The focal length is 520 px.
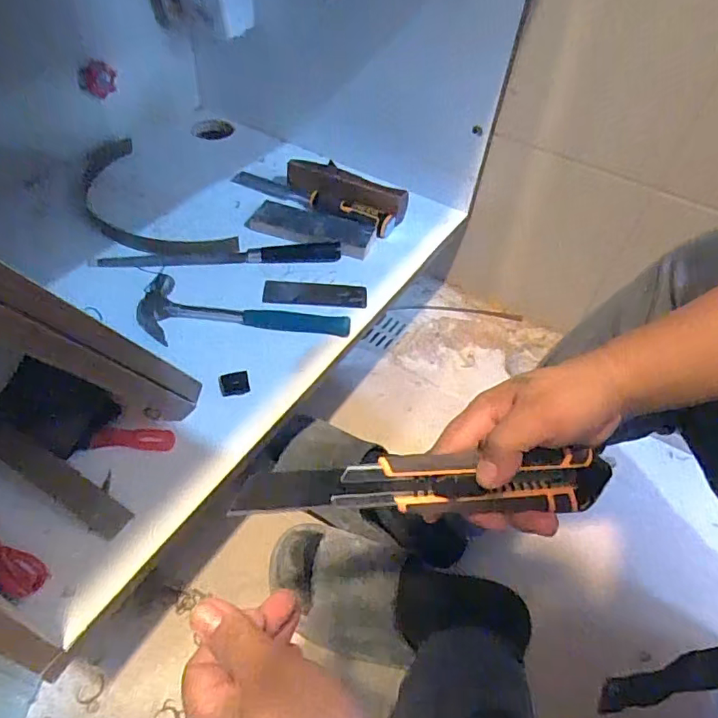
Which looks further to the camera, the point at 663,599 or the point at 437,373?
the point at 437,373

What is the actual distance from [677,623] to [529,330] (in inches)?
18.49

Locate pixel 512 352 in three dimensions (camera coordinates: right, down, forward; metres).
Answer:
(0.256, -0.011, 0.871)

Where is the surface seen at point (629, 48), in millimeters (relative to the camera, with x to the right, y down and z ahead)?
(320, -367, 615)

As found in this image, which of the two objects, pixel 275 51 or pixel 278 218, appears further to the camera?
pixel 275 51

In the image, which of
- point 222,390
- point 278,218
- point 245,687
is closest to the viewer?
point 245,687

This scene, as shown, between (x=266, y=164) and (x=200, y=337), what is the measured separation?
43.9 centimetres

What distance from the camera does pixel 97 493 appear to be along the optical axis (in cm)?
47.7

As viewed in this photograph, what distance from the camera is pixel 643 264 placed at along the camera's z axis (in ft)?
2.602

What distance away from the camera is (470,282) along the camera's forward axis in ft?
3.099

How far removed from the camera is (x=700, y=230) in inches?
29.46

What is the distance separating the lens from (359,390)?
787 millimetres

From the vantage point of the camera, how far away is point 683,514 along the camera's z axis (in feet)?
2.315

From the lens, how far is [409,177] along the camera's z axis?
1.314 metres

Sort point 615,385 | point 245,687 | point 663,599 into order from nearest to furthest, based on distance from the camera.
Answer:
point 245,687 < point 615,385 < point 663,599

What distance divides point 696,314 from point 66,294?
664mm

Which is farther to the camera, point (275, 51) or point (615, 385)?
point (275, 51)

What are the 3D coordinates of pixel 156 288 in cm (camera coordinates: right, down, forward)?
(-24.9, -8.7, 64.1)

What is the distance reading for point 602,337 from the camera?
1.814ft

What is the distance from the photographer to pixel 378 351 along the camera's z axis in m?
0.866

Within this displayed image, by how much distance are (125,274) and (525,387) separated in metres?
0.564

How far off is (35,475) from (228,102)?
2.735 feet

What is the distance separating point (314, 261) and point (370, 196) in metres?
0.141
